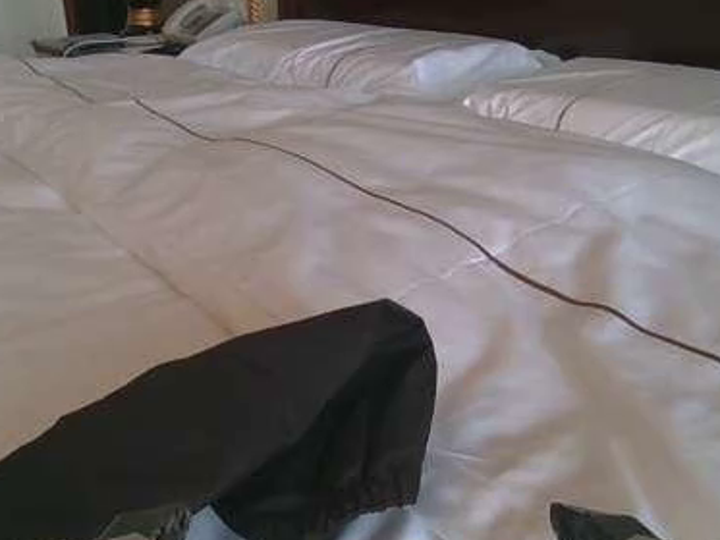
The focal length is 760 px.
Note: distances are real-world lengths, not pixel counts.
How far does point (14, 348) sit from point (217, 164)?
312 mm

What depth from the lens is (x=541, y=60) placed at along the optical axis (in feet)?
5.124

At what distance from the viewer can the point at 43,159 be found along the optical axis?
37.36 inches

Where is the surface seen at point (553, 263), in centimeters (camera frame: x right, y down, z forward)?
(14.5, -0.4, 57.7)

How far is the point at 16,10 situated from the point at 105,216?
3117 millimetres

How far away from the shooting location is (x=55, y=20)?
352.6 cm

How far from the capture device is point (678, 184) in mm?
690

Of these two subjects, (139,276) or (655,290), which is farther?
(139,276)

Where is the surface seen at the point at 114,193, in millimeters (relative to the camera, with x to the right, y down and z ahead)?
(-257, -79, 793)

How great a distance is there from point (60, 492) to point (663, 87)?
41.21 inches

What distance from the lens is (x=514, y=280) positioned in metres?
0.563

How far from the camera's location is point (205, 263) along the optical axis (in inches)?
24.14

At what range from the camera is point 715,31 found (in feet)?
4.350

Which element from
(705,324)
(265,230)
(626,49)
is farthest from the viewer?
(626,49)

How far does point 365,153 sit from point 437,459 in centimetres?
44.4

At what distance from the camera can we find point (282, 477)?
36.9cm

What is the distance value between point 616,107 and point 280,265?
0.641 m

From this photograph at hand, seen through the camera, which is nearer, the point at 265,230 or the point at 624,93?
the point at 265,230

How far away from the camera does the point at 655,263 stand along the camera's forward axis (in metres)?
0.563

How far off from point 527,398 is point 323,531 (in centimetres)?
15.7

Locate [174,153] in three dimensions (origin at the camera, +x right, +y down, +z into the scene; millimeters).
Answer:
(-207, -129, 850)

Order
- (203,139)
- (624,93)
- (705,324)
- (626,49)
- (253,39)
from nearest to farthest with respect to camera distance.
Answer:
(705,324)
(203,139)
(624,93)
(626,49)
(253,39)

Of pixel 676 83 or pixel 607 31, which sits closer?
pixel 676 83
